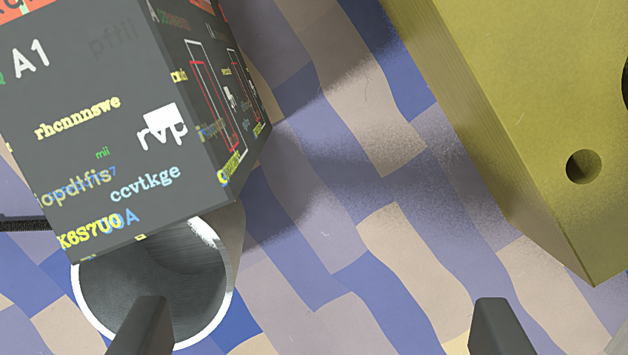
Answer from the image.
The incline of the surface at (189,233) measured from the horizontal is 0 degrees.
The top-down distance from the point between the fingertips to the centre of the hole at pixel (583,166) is 7.2 cm.
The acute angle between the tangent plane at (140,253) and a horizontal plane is 87 degrees.
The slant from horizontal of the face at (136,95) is 0 degrees.
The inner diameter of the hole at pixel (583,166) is 0.9 cm.
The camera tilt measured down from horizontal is 78 degrees.
